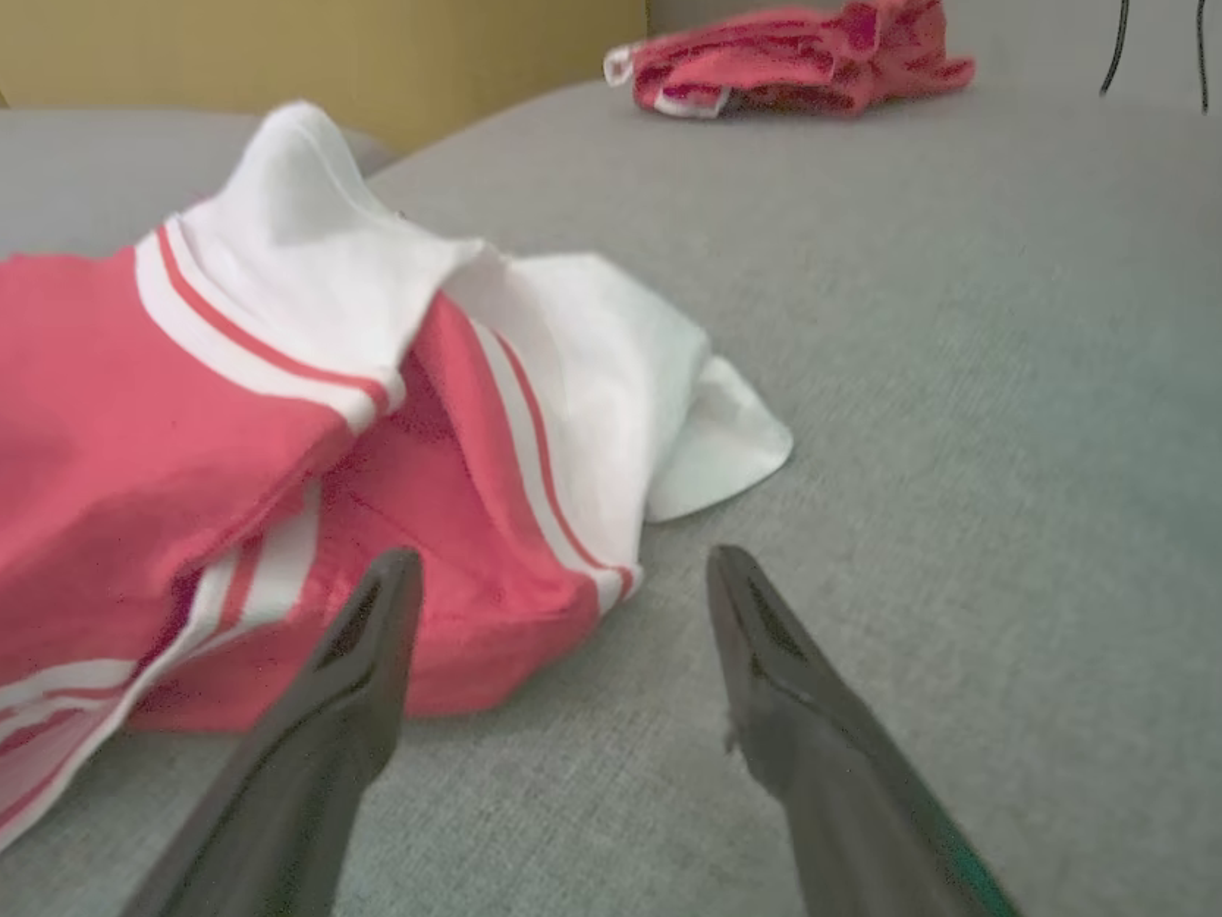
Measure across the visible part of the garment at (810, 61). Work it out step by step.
True size ≈ 16.1 cm
Opposite edges: (633, 96), (943, 36)
Apparent size = √((943 - 633)² + (96 - 36)²) = 316 px
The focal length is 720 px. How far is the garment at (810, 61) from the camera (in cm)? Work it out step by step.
Distance = focal length · true size / apparent size = 720 · 16.1 / 316 = 36.7 cm
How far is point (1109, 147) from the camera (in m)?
0.321
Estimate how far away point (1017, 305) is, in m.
0.232
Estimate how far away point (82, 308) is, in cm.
18.1
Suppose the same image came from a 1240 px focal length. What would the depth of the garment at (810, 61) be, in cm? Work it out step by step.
Distance = focal length · true size / apparent size = 1240 · 16.1 / 316 = 63.2 cm
